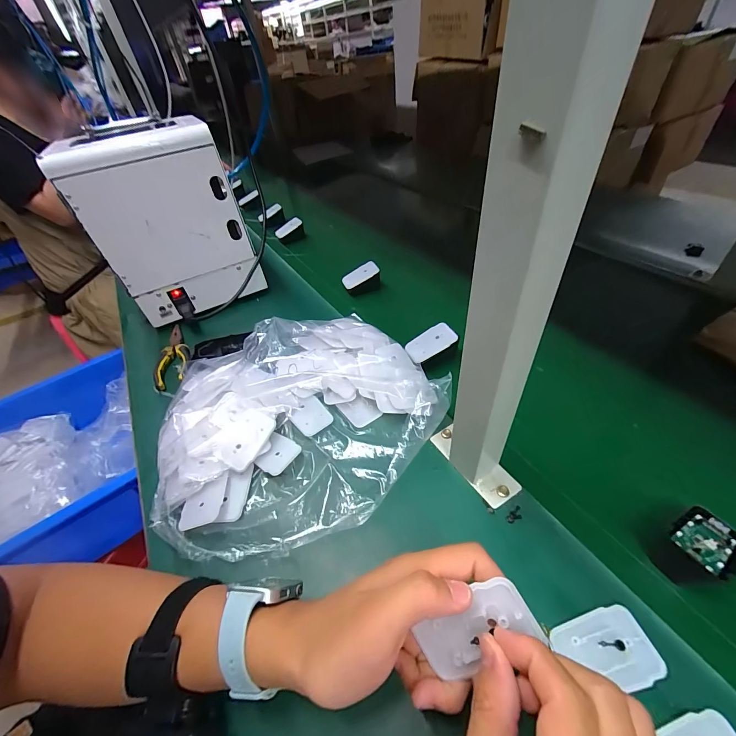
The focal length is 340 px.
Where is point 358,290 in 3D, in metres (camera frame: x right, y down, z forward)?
(-0.018, -0.146, 0.631)

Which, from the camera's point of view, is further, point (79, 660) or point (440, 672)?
point (79, 660)

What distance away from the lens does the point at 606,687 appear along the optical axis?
148mm

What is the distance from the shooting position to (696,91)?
1.292 m

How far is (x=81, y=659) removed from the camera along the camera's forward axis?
0.252m

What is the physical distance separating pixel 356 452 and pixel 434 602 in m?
0.218

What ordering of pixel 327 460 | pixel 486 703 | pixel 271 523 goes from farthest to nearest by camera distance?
1. pixel 327 460
2. pixel 271 523
3. pixel 486 703

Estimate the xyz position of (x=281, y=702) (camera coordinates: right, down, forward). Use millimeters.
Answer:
(-63, 244, 247)

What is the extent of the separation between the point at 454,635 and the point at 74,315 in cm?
149.6

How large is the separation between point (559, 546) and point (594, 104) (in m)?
0.324

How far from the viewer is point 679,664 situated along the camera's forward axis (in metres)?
0.241

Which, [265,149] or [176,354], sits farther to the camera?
[265,149]

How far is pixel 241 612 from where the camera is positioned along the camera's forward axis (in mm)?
216

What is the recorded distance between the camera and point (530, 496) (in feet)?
1.098

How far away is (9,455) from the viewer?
2.140 feet

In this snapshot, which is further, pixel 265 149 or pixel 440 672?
pixel 265 149

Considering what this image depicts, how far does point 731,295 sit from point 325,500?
0.673 meters

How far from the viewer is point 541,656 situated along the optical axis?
0.515ft

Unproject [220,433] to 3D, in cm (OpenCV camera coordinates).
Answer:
(-16.6, 7.4, 38.1)

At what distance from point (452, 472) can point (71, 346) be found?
1495 mm

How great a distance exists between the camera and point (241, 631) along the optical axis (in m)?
0.211

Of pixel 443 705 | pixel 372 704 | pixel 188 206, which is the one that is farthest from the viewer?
pixel 188 206

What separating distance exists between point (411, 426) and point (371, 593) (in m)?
0.183
